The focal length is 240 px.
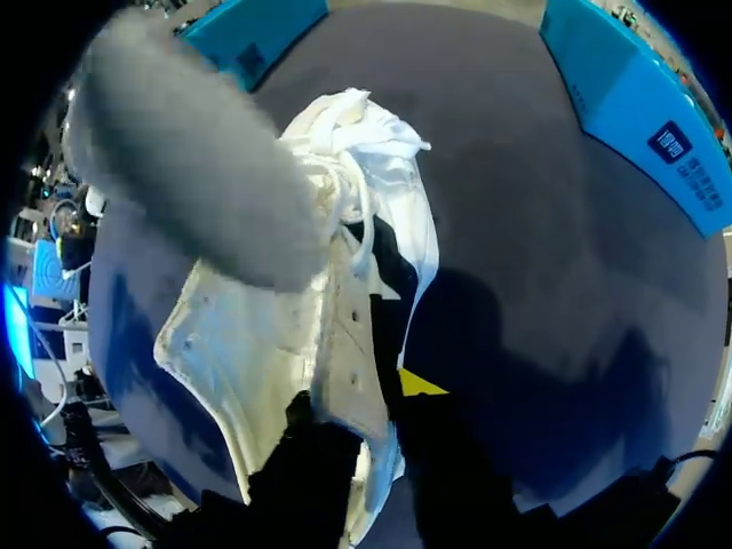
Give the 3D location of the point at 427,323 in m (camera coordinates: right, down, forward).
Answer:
(0.030, 0.028, 0.158)

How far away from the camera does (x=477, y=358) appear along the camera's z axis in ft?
0.491

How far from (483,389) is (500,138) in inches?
7.95

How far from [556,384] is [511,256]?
4.21 inches

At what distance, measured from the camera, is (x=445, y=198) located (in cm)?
16.4

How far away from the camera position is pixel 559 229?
0.149m

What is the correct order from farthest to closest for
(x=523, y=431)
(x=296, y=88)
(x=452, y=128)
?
1. (x=296, y=88)
2. (x=452, y=128)
3. (x=523, y=431)

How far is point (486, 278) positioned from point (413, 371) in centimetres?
8.1

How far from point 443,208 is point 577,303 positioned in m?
0.130

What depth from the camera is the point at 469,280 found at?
0.156 m

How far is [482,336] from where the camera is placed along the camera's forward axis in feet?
0.495

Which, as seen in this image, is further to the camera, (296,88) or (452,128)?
(296,88)

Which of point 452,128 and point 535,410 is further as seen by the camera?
point 452,128

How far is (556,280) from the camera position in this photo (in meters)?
0.146

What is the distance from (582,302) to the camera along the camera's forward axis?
5.51 inches

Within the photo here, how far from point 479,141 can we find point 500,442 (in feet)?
0.797

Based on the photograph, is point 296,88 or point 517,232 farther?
point 296,88

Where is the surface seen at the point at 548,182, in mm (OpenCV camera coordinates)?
(139, -83, 154)

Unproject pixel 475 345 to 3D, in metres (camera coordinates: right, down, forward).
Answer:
(0.063, 0.044, 0.151)

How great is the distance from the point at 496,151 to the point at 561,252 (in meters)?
0.096

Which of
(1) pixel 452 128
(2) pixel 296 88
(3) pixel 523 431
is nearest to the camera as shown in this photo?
(3) pixel 523 431

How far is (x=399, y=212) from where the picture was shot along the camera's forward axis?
12.2 cm

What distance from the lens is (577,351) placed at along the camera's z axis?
0.136 m
